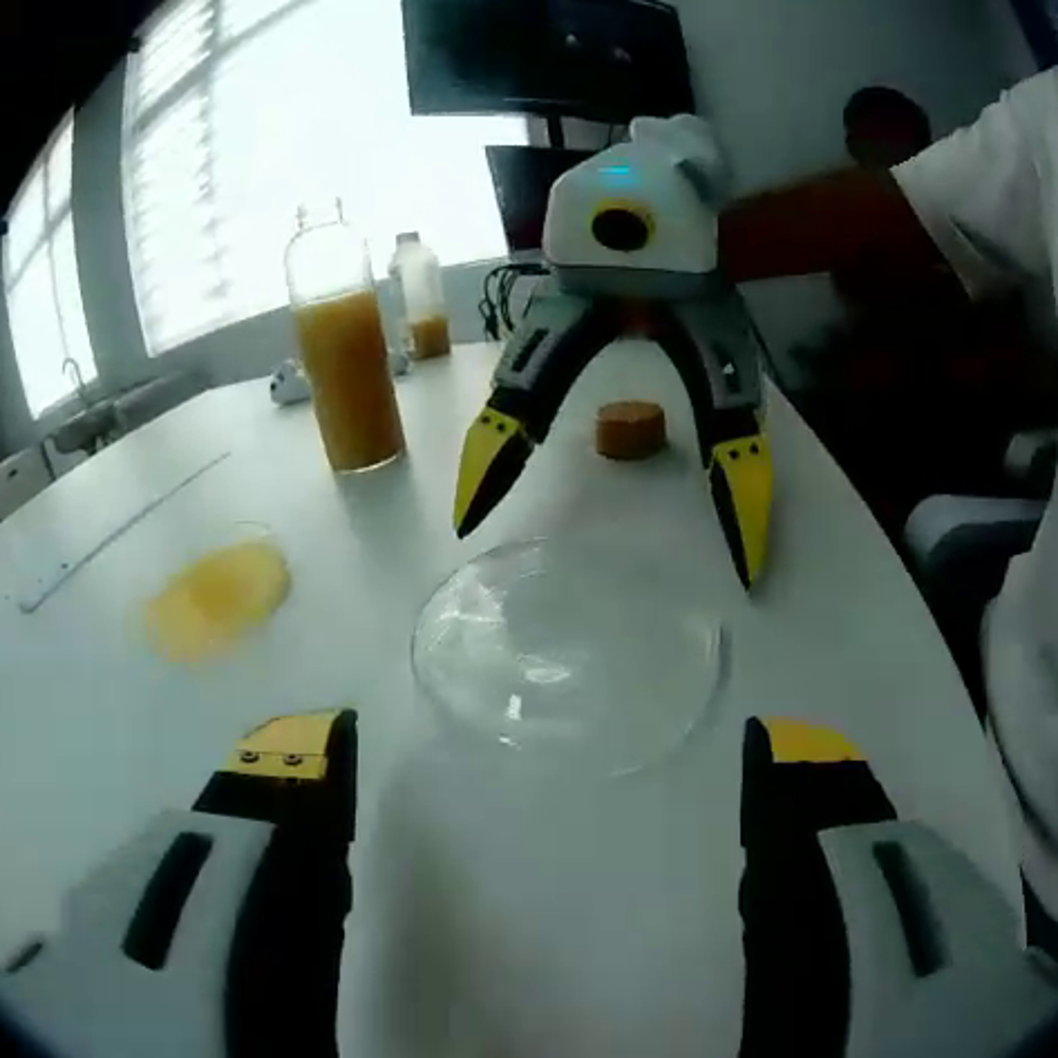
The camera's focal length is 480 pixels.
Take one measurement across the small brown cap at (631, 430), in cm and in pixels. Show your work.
Physical size: about 4.7 cm
Edge pixels: (596, 430), (665, 430)
Size in the image = 665 - 596 = 69 px
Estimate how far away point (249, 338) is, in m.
1.36
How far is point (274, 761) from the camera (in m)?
0.08
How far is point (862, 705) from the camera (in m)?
0.13
